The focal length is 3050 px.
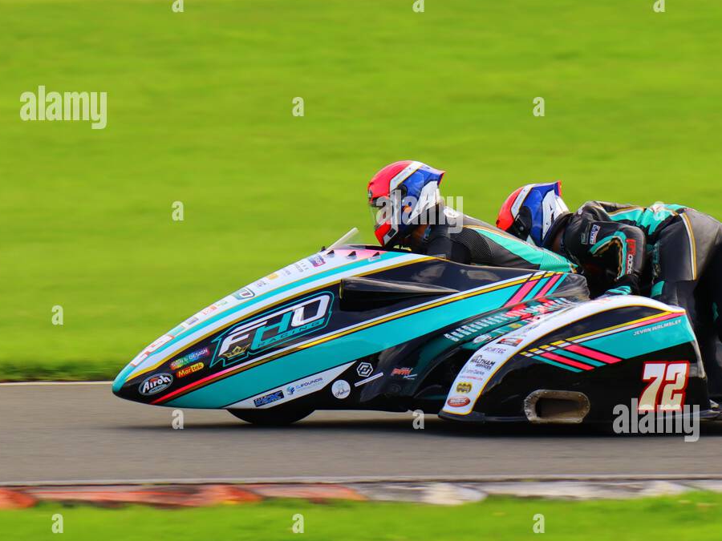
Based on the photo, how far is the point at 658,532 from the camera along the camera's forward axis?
11956 millimetres

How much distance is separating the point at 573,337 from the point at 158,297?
42.3 ft

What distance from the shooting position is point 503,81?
4473 centimetres

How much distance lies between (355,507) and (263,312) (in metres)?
4.38

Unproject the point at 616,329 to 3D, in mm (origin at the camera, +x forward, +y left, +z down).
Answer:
(16635, -1395, 324)

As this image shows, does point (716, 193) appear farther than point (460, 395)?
Yes

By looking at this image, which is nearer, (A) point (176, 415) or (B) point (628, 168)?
(A) point (176, 415)

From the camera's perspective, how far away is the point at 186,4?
2029 inches

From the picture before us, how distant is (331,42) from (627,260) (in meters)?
31.0

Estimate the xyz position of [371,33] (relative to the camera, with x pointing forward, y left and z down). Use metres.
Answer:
(48.57, -0.16, -3.78)

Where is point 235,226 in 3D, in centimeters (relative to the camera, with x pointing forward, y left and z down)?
(3478, 143, -50)

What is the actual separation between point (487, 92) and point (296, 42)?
487 centimetres

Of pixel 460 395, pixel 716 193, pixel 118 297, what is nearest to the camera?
pixel 460 395

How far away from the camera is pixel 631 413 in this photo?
16.8 meters

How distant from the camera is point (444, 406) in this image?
16672 millimetres

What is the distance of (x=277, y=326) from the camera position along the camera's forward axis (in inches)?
666

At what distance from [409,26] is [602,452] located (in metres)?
33.8

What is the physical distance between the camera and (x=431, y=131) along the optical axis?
41.1 meters

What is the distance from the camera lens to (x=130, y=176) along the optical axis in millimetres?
38180

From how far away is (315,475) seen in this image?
558 inches

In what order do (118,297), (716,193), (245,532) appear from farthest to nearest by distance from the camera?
(716,193), (118,297), (245,532)

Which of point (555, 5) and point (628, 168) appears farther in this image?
point (555, 5)

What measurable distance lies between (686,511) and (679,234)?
16.8 feet
